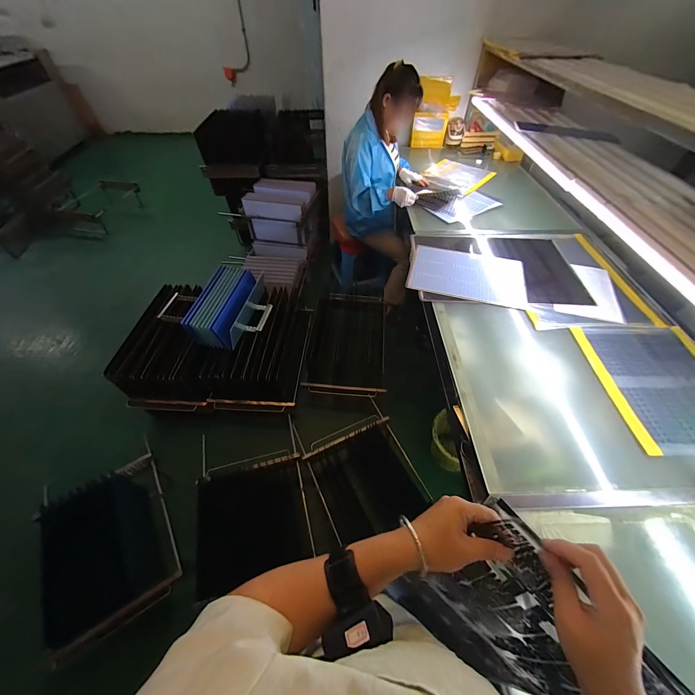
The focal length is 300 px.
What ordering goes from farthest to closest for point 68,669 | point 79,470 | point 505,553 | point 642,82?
point 79,470 → point 642,82 → point 68,669 → point 505,553

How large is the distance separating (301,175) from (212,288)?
1.408m

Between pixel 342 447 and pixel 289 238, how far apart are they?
4.814ft

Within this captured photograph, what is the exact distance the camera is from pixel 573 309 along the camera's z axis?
3.484ft

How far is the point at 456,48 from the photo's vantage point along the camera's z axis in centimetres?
165.0

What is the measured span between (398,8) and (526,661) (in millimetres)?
2464

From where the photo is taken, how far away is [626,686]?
10.06 inches

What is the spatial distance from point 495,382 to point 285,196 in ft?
6.214

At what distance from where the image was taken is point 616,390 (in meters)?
0.868

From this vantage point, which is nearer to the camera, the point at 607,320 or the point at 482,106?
the point at 607,320

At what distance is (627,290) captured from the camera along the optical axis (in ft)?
3.922

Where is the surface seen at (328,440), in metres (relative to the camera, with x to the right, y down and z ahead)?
(-0.086, 0.413, 1.322)

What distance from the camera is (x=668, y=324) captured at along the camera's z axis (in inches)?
39.82

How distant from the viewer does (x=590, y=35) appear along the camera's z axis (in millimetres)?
1478

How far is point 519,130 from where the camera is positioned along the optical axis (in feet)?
4.160

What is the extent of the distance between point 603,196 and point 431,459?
4.395 ft

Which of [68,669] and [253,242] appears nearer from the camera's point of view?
[68,669]

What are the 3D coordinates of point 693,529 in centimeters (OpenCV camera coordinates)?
(77.6, 40.7, 66.8)

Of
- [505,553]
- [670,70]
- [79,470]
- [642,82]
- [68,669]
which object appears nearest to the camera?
[505,553]

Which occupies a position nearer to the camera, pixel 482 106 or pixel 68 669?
pixel 68 669

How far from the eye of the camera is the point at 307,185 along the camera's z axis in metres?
2.152

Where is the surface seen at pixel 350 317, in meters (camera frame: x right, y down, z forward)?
(0.014, -0.155, 1.551)

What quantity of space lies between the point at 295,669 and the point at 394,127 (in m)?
1.886
